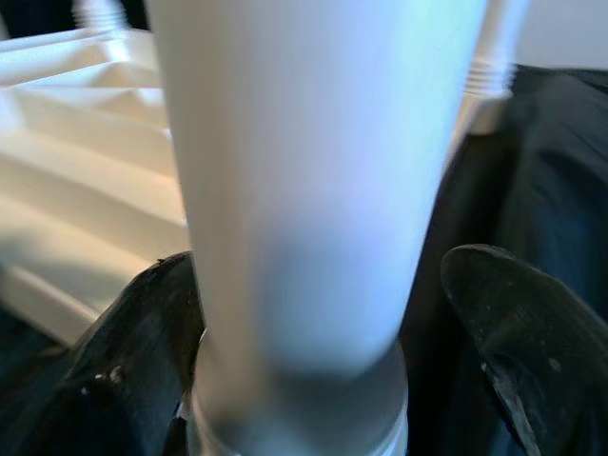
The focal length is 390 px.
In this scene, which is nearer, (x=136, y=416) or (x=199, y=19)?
(x=199, y=19)

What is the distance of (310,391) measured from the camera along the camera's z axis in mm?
65

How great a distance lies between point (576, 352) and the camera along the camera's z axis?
0.06 m

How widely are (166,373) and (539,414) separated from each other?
0.06 m

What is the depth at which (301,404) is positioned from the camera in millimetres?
65

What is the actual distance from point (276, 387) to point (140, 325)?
0.083 ft

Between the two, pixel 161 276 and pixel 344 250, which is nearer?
pixel 344 250

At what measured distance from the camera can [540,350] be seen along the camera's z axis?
0.07 meters

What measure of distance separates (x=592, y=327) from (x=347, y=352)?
0.04m

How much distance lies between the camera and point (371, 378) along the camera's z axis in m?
0.07

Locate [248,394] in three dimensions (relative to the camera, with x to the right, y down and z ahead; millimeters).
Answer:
(-9, 28, 65)

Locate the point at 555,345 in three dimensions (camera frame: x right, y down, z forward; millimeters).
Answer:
(41, 19, 63)

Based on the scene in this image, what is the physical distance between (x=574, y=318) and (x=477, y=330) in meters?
0.02

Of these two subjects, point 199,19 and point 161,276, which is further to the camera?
point 161,276

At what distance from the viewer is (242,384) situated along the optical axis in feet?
0.21

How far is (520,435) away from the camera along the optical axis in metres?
0.07

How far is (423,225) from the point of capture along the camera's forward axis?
0.197 feet

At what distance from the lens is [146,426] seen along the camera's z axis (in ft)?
0.20

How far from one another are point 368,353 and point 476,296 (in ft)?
0.11

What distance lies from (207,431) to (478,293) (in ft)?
0.20

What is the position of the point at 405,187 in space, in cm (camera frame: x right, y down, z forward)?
(1.4, -0.6, 5.2)
